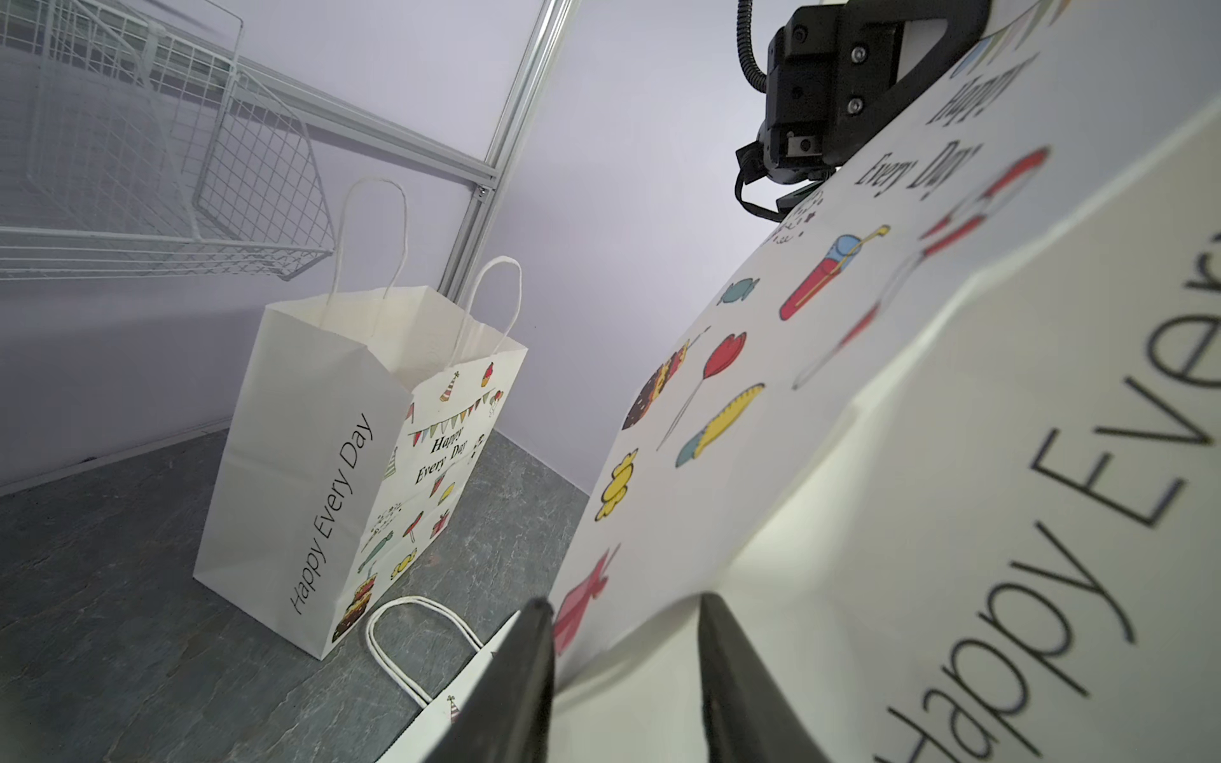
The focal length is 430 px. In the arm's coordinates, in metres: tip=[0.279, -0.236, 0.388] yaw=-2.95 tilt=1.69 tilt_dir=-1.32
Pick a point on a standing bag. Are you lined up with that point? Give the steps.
Standing bag: at (343, 463)
Going straight down, the gripper lands: below the image
Offset right in the image ~ -0.156 m
Offset up in the image ~ 0.232 m
Image right, in the arm's axes = (cos(yaw), sin(yaw)) = (cos(-2.95), sin(-2.95)) = (-0.982, -0.190)
Image up, in the arm's axes = (-sin(yaw), cos(yaw)) = (0.190, -0.982)
Move = offset right * image right + offset up * image up = -0.156 * (-0.982, -0.190) + 0.232 * (0.190, -0.982) = (0.197, -0.198) m
Goal = tip + move = (0.279, -0.236) + (0.197, -0.198) = (0.476, -0.434) m
Distance to move = sqrt(0.197**2 + (-0.198)**2) = 0.279 m
Lined up (within 0.02 m)? 0.279 >= 0.02, so no
